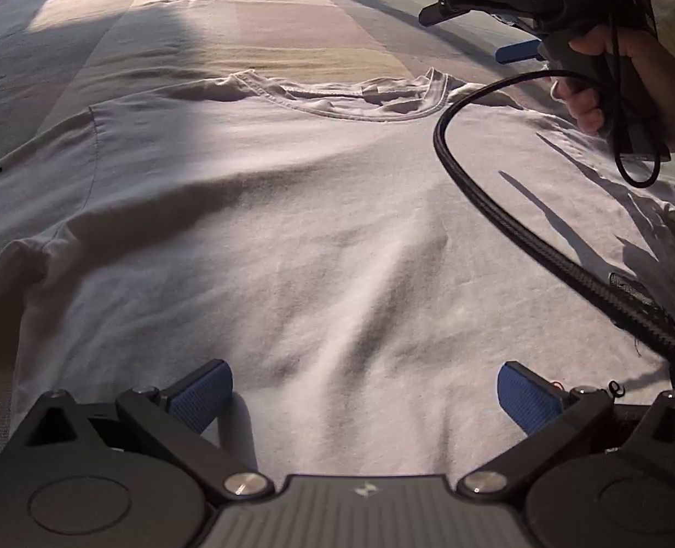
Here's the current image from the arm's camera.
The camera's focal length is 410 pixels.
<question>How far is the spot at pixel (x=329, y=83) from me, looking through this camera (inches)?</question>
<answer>13.8 inches.</answer>
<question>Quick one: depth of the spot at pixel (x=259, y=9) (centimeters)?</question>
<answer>50.9 centimeters.</answer>
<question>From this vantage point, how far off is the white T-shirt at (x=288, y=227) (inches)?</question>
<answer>8.6 inches.</answer>
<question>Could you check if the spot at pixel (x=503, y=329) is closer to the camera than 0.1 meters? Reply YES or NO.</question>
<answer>NO.</answer>
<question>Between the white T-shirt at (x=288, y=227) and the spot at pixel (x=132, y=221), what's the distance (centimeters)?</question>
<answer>8.5 centimeters.</answer>
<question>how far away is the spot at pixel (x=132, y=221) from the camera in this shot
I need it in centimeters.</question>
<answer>19.3 centimeters.</answer>
